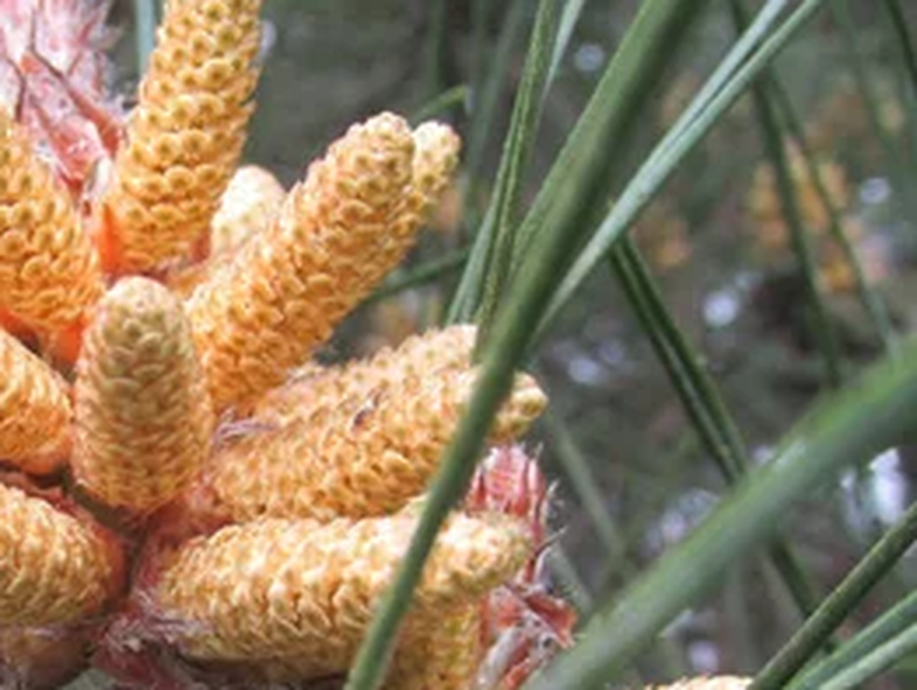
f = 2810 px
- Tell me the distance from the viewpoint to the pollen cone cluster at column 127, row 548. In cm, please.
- roughly 17.3 cm
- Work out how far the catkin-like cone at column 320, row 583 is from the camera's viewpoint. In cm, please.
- roughly 15.3 cm
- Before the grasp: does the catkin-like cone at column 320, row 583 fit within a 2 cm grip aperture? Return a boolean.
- true
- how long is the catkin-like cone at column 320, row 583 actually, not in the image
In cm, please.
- roughly 2.0 cm
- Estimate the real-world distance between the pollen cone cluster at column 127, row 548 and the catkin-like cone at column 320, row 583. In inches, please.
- roughly 0.9 in
